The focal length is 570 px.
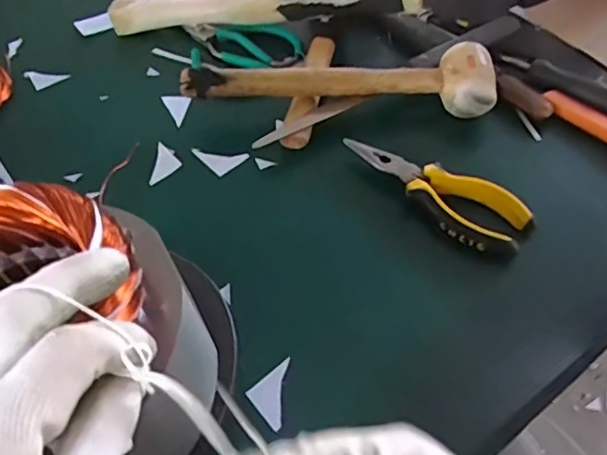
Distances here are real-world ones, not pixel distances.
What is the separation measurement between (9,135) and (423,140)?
395 millimetres

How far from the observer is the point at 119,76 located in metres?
0.59

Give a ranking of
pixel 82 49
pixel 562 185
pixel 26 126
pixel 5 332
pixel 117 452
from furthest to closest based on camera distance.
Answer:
pixel 82 49 > pixel 26 126 > pixel 562 185 > pixel 117 452 > pixel 5 332

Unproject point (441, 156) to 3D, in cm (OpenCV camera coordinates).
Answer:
(12.0, -6.2, 49.6)

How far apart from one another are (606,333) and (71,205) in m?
0.34

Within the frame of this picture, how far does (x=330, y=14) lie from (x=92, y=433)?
471 mm

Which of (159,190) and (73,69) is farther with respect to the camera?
(73,69)

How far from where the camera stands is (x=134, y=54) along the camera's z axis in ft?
2.01

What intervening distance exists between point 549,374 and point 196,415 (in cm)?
25.1

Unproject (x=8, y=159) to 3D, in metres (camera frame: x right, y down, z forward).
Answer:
(-0.275, -0.063, 0.531)

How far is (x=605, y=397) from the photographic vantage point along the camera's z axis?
113.4 cm

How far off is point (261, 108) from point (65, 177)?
18.6cm

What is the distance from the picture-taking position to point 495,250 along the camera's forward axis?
0.40m

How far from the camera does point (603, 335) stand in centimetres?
37.8

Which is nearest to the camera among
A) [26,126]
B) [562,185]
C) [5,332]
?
[5,332]

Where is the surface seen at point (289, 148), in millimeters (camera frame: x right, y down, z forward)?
(-12, -68, 492)

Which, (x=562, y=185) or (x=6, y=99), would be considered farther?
(x=6, y=99)

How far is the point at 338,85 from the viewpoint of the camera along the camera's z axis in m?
0.49

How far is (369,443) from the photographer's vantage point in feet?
0.84

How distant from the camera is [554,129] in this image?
18.90 inches

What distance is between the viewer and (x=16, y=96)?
0.59 metres

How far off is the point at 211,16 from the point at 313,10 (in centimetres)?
11.1
